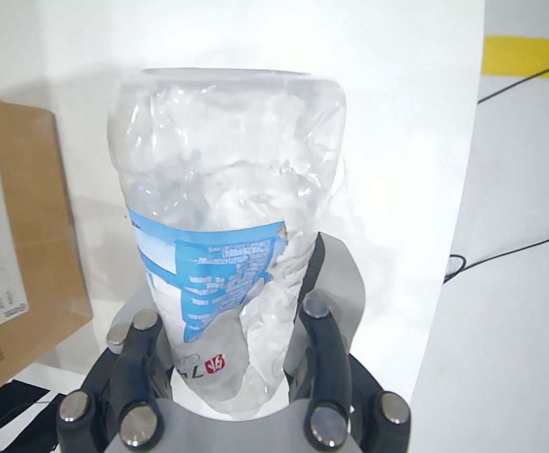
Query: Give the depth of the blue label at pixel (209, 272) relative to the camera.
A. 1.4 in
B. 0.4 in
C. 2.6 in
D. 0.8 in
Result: C
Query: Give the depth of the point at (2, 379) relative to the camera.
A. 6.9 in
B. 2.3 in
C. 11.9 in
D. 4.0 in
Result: A
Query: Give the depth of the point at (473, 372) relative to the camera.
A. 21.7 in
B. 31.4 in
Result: B
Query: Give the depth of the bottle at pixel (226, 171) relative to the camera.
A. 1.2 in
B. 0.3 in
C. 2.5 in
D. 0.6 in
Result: C
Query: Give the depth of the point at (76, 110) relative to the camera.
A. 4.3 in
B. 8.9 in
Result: B
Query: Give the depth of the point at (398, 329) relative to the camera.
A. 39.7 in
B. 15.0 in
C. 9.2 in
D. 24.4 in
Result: C
